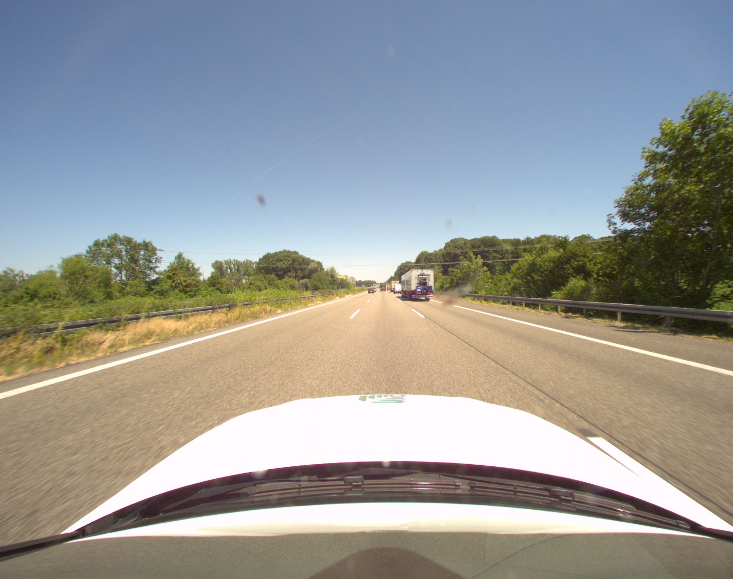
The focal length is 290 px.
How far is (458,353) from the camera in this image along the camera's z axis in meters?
6.52

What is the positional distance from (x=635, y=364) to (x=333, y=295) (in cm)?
4192

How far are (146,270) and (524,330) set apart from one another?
4759 cm

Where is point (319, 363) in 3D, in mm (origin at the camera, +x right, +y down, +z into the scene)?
(-943, 1483, 5947)

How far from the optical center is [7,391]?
470 cm

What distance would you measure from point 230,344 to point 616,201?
19.1m

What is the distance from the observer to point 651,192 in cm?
1304

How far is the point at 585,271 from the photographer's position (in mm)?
17881

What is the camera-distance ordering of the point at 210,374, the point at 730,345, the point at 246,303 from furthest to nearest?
the point at 246,303 > the point at 730,345 > the point at 210,374

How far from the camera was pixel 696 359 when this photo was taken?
5573 mm

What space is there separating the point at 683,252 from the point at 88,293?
153 ft

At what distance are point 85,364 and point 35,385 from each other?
152 cm

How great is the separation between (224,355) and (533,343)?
7.74 m

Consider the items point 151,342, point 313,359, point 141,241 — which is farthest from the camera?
point 141,241

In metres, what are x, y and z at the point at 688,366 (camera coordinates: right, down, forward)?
(5.90, 1.40, 5.09)

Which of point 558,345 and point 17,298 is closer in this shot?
point 558,345

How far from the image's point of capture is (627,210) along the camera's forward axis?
14163 millimetres

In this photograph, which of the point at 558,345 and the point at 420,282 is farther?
the point at 420,282

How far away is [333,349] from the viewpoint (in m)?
7.39

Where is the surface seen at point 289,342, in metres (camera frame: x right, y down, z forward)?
(-2.18, 1.51, 8.49)

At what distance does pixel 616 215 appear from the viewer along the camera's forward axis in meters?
14.9

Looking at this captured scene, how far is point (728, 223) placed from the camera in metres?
10.3
